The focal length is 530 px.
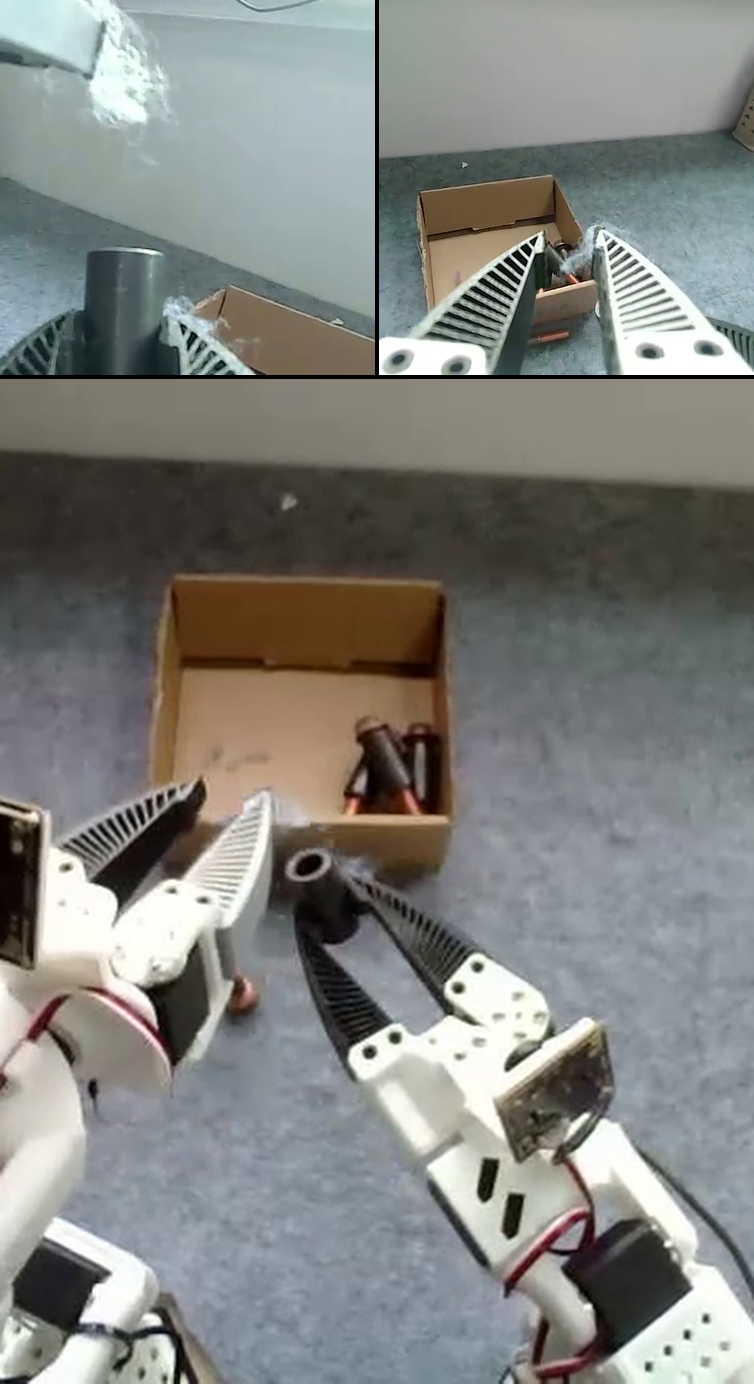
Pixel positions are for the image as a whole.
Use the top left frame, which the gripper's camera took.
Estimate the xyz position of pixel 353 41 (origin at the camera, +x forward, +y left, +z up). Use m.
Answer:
(0.455, -0.135, 0.119)

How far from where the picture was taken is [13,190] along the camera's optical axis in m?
0.72

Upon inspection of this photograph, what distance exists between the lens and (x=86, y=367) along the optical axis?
0.368ft

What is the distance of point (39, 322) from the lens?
1.347 feet

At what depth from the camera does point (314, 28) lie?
471 mm

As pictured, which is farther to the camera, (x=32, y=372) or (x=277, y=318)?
(x=277, y=318)

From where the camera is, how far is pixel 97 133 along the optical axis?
2.101ft

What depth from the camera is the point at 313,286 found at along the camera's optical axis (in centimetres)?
51.2

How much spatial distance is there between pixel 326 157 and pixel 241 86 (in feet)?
0.35

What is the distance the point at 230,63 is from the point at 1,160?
1.314ft

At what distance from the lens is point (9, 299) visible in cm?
44.1

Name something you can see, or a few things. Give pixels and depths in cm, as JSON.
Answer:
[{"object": "sleeve", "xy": [123, 330], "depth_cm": 11.1}]

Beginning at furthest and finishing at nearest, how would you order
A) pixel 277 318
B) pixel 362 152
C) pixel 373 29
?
pixel 362 152, pixel 373 29, pixel 277 318

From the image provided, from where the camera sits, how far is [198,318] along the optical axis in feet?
1.20

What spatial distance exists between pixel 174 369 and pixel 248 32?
44.2 cm

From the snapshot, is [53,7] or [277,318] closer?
[53,7]

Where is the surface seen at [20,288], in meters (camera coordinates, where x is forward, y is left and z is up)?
(0.462, 0.149, -0.090)

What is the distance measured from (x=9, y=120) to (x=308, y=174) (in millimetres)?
437
